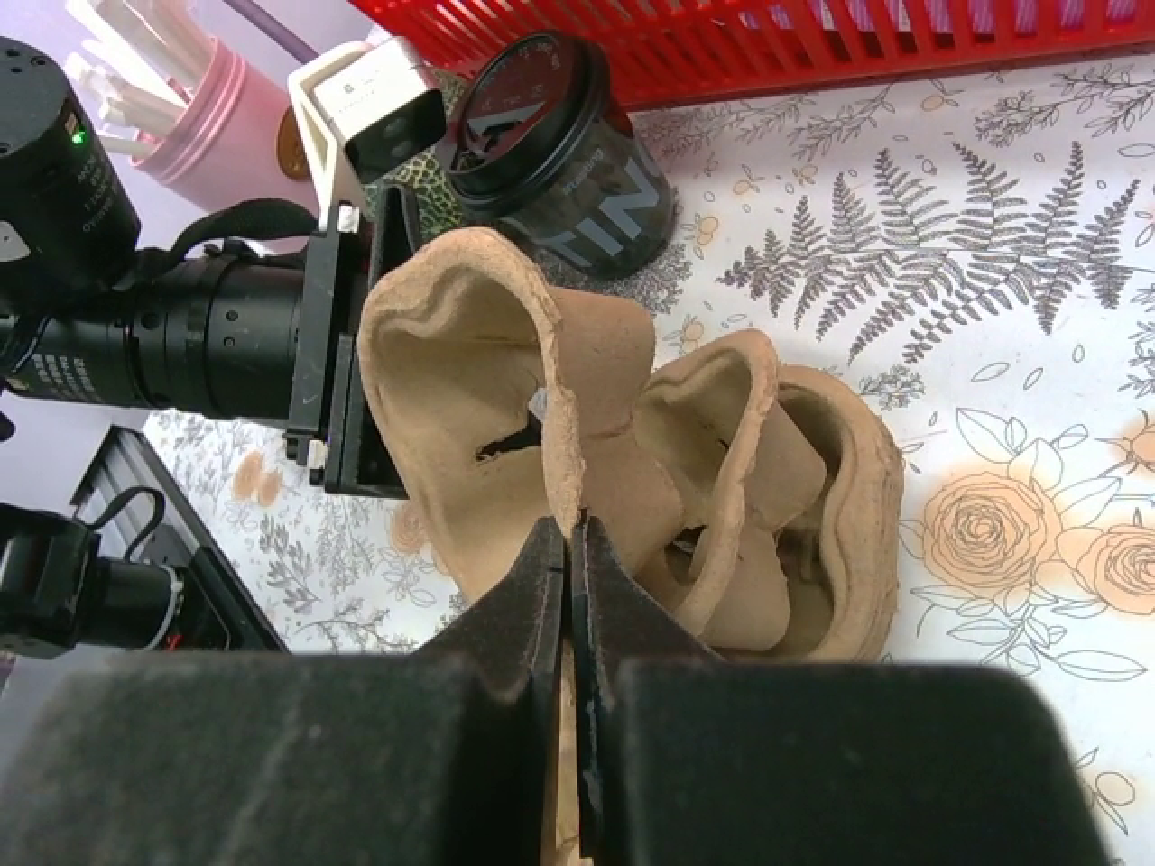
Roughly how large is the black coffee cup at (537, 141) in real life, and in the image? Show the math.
True size ≈ 11.3 cm
Edges: (496, 58), (604, 276)
Size in pixels = √((604 - 496)² + (276 - 58)²) = 243 px
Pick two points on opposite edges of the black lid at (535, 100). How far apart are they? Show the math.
True size ≈ 8.4 cm
Edges: (461, 200), (581, 40)
Size in pixels = √((581 - 461)² + (200 - 40)²) = 200 px
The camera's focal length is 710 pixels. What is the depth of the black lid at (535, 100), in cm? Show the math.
Distance = focal length × true size / size in pixels = 710 × 8.4 / 200 = 29.8 cm
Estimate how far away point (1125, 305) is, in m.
0.230
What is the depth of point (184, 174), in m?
0.464
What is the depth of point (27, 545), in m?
0.442
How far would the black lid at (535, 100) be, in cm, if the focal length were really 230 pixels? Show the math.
Distance = focal length × true size / size in pixels = 230 × 8.4 / 200 = 9.7 cm
